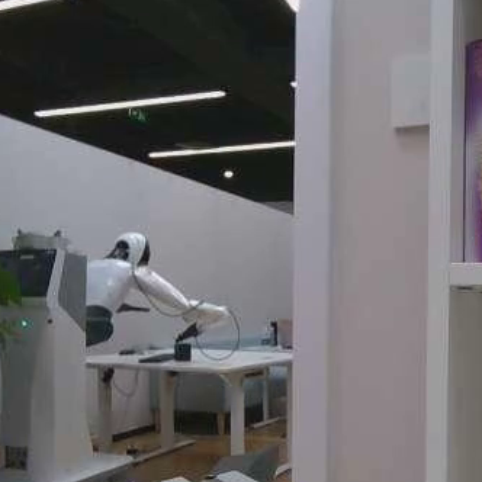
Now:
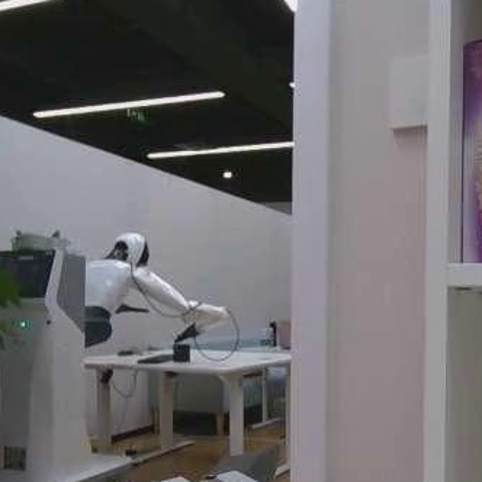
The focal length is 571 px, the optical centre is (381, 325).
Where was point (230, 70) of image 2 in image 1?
[230, 69]
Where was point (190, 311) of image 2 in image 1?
[191, 310]
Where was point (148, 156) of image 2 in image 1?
[149, 155]
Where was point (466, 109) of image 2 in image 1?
[468, 108]
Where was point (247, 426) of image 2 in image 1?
[248, 425]
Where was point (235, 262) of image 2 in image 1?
[236, 261]
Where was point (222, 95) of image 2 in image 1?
[223, 94]
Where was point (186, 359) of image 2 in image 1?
[187, 358]
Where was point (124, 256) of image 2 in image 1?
[124, 255]
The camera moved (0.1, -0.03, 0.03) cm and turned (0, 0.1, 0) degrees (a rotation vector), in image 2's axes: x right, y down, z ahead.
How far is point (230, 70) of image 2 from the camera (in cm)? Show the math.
In image 1: (230, 69)
Lens distortion: small
Corrected for the turn = (230, 69) rotated by (0, -0.1, 0) degrees = (229, 69)
Shift in x = 229 - 230 = -1 px, too small to triangulate
Estimated depth ≈ 558.9 cm
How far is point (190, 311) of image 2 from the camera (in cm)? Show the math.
In image 1: (191, 310)
Lens distortion: small
Corrected for the turn = (191, 310) rotated by (0, -0.1, 0) degrees = (190, 310)
Shift in y = 310 - 311 = -1 px, too small to triangulate
Estimated depth ≈ 275.0 cm
